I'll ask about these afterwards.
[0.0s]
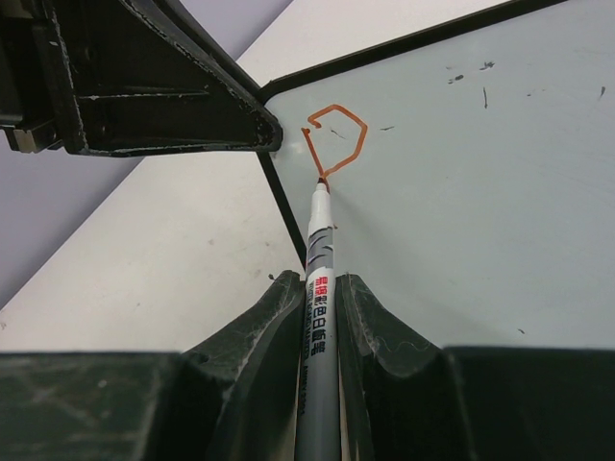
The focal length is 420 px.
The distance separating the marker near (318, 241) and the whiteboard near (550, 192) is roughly 10.0 centimeters.
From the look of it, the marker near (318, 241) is 15.2 centimeters from the camera.
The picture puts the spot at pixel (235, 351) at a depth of 7.7 centimeters.
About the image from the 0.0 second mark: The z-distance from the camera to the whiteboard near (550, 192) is 16.7 centimeters.
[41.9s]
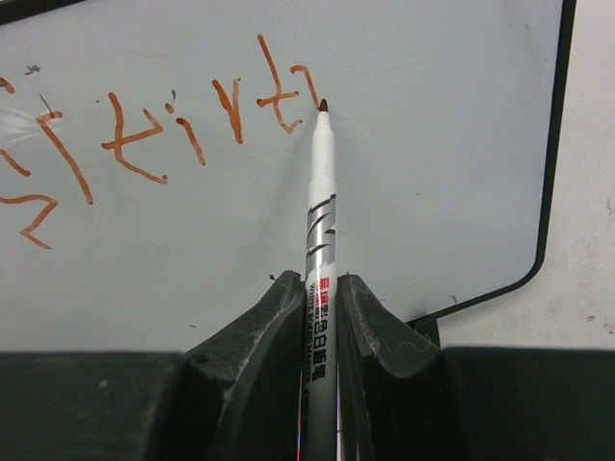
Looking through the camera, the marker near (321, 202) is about 13.9 centimeters away.
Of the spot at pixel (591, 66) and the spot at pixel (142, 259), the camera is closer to the spot at pixel (142, 259).
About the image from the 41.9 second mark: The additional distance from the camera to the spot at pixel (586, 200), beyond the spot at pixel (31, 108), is 15.0 centimeters.
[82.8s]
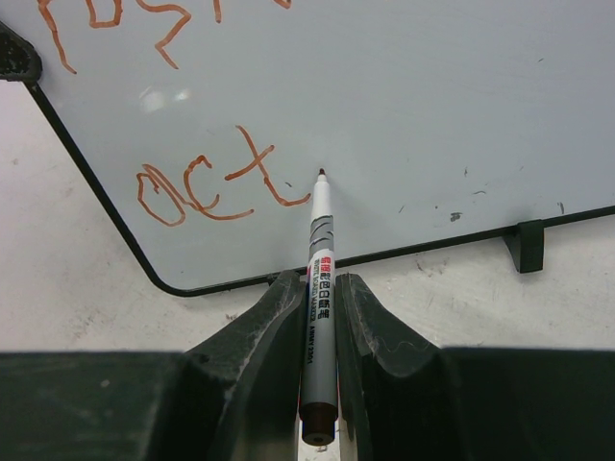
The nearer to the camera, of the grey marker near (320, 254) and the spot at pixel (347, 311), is the spot at pixel (347, 311).
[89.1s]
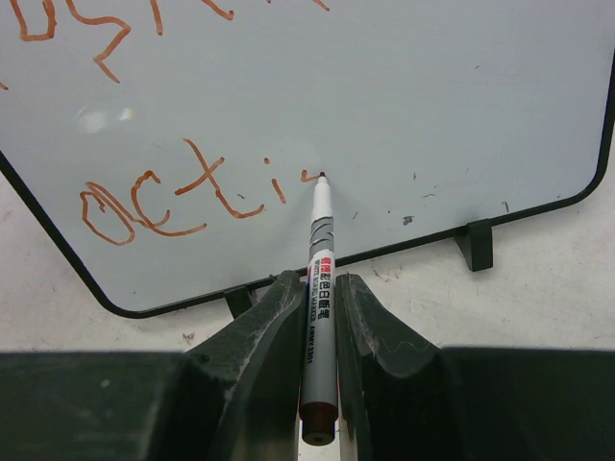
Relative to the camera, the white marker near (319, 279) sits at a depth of 14.7 centimeters.
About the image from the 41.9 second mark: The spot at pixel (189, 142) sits 15.9 centimeters from the camera.
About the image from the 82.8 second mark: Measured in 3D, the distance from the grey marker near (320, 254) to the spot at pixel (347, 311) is 6.1 centimeters.
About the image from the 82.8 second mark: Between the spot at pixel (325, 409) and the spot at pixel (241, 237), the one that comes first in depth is the spot at pixel (325, 409).
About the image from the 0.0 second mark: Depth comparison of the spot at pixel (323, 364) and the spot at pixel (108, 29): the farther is the spot at pixel (108, 29).
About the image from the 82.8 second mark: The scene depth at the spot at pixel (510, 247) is 24.2 centimeters.
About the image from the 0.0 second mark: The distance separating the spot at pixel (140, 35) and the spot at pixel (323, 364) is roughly 13.7 centimeters.
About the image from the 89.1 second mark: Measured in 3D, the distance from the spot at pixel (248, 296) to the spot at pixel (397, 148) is 12.1 centimeters.
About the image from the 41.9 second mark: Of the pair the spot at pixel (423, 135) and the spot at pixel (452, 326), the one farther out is the spot at pixel (452, 326).
